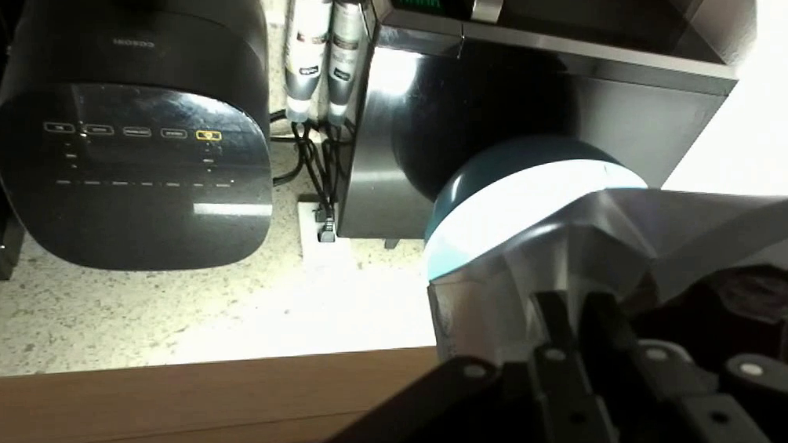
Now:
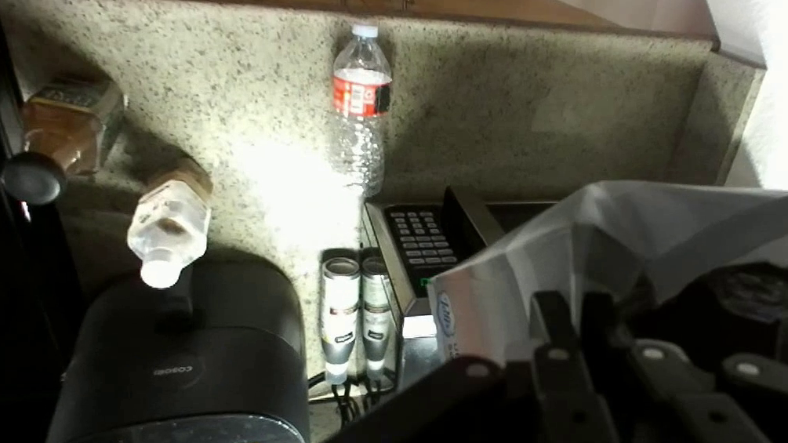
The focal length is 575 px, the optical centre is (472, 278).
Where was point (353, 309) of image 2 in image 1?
[321, 39]
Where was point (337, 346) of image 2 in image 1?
[301, 79]
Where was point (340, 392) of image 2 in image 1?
[300, 133]
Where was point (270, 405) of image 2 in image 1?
[234, 96]
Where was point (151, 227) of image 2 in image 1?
out of view
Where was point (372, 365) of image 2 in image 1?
[334, 109]
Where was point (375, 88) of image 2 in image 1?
out of view
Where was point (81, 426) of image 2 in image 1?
[38, 75]
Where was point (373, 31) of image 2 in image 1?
out of view
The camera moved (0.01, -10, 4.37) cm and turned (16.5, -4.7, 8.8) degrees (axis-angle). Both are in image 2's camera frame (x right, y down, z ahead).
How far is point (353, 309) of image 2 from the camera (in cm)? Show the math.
In image 1: (321, 39)
Lens distortion: small
With the camera's turn undone = (321, 39) rotated by (-16.5, 4.7, -8.8) degrees = (359, 239)
Shift in y = 239 - 309 = -70 px
Pixels from centre = 239 - 278 = -39 px
Depth = (focal length * move down - pixels from centre * move ahead) / shift = (575 * (-10) - (-39) * 4.37) / (-70) = (-5750 - (-170.43)) / (-70) = -5579.57 / (-70) = 79.7 cm
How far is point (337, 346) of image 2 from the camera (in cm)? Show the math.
In image 1: (301, 79)
Lens distortion: small
With the camera's turn undone = (301, 79) rotated by (-16.5, 4.7, -8.8) degrees = (344, 276)
Shift in y = 276 - 346 = -70 px
Pixels from centre = 276 - 278 = -2 px
Depth = (focal length * move down - pixels from centre * move ahead) / shift = (575 * (-10) - (-2) * 4.37) / (-70) = (-5750 - (-8.74)) / (-70) = -5741.26 / (-70) = 82.0 cm
